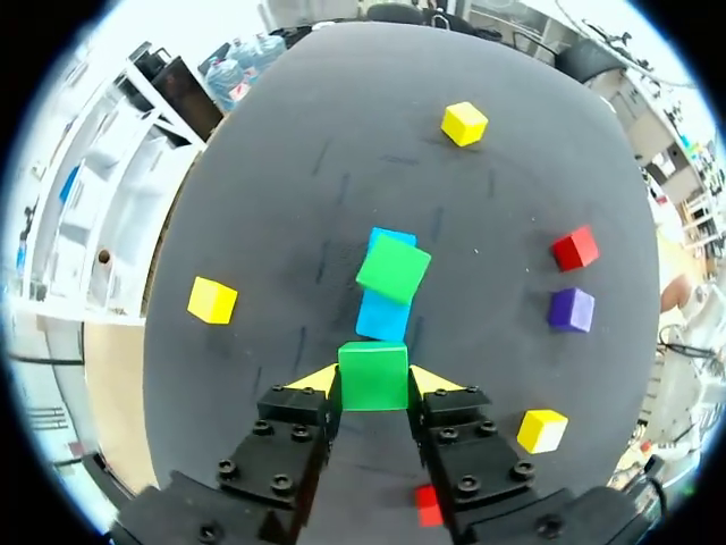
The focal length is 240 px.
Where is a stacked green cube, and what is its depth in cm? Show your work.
Pixel: (393, 269)
Edges: (367, 255), (419, 282)
Span in pixels = sqrt((419 - 367)^2 + (282 - 255)^2) = 59 px
Real span ≈ 3.0 cm
Depth = focal length * real span / span in pixels = 240 * 3.0 / 59 = 12.2 cm
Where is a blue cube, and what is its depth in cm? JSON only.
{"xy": [381, 317], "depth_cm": 14.7}
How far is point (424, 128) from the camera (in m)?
0.205
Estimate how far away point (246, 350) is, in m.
0.177
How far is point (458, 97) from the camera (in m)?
0.213
